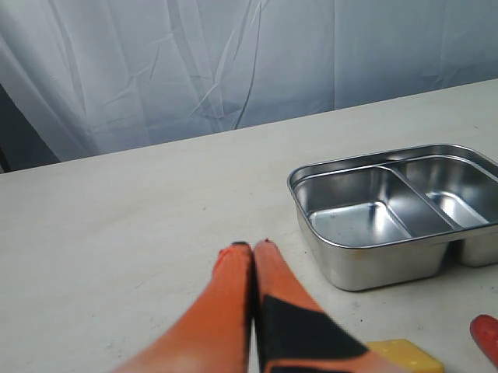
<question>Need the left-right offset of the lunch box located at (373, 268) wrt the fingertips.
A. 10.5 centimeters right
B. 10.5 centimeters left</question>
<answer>A</answer>
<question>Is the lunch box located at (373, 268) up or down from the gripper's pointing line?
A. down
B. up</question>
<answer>A</answer>
